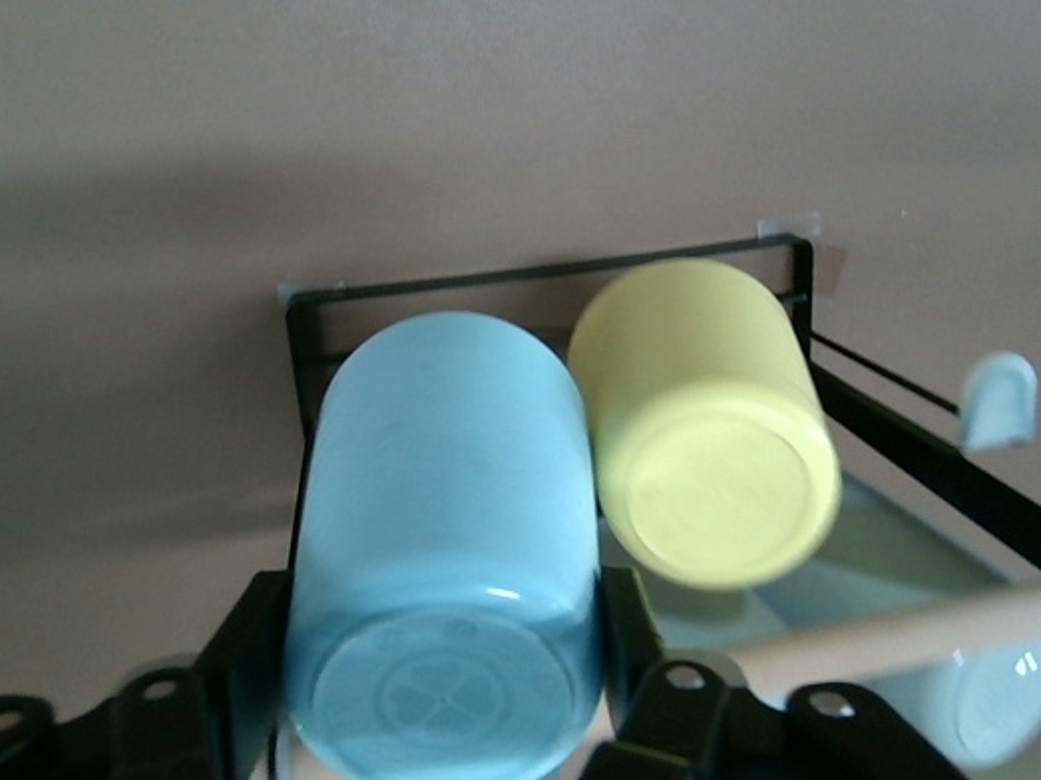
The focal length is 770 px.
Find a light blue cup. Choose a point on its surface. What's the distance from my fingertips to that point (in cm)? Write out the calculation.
Where the fingertips would meet: at (447, 602), depth ≈ 16.4 cm
Light blue cup: at (442, 635), depth ≈ 12.5 cm
Ahead = object depth - fingertip depth = 12.5 - 16.4 = -3.9 cm
Right of the fingertips ≈ 0.2 cm
Down from the fingertips ≈ -0.9 cm
Straight-line distance = sqrt(ahead^2 + right^2 + down^2) = sqrt((-3.9)^2 + 0.2^2 + (-0.9)^2) = 4.0 cm
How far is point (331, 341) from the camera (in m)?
0.32
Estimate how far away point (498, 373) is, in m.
0.17
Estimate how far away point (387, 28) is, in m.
0.29
